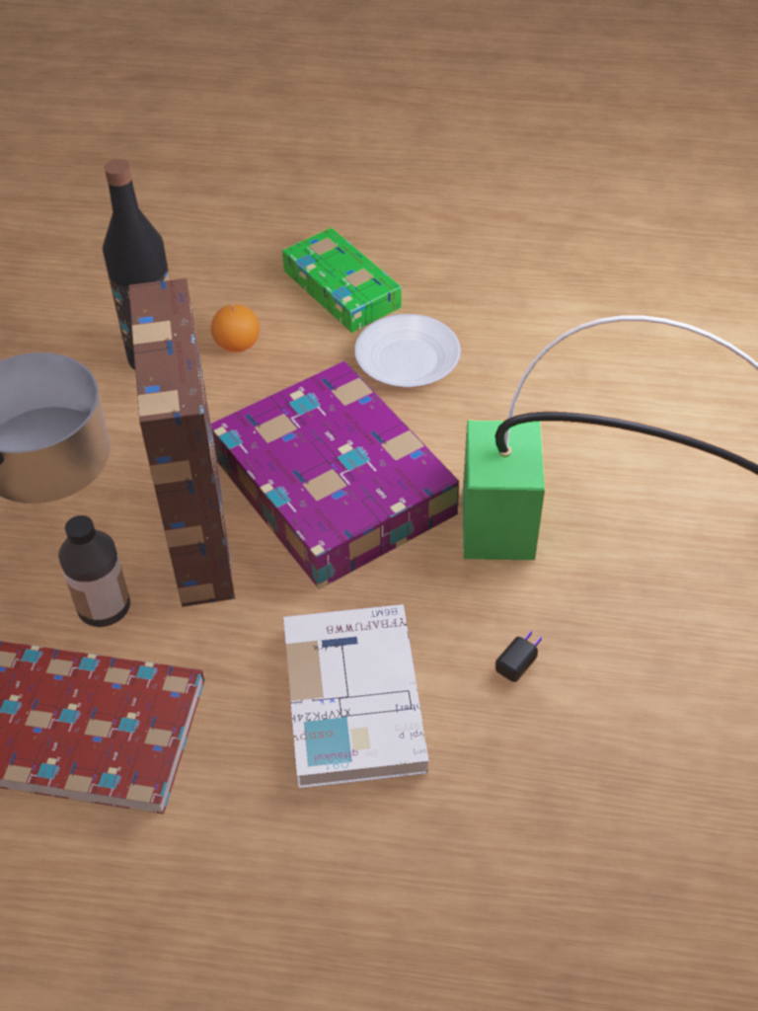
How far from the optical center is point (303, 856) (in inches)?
47.97

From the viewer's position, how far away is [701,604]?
140.7 cm

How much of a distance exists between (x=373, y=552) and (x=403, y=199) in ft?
2.289

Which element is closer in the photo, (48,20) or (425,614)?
(425,614)

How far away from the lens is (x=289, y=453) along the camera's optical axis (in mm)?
1477

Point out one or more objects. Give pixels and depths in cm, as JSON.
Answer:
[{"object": "book", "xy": [353, 697], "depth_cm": 130.2}]

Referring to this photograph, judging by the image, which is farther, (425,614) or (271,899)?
(425,614)

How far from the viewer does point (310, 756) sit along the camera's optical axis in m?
1.258

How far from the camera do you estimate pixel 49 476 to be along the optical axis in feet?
4.864

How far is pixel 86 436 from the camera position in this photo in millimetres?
1483

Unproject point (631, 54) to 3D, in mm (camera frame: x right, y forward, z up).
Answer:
(440, 2160, 786)

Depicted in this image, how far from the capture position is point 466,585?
1.428m

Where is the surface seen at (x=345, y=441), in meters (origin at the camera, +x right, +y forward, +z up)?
(-0.040, 1.489, 0.077)

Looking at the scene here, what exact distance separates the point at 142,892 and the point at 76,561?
13.73 inches

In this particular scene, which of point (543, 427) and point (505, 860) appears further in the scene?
point (543, 427)

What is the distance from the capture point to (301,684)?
4.309 ft

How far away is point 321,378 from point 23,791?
0.612 m

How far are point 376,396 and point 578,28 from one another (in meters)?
1.056
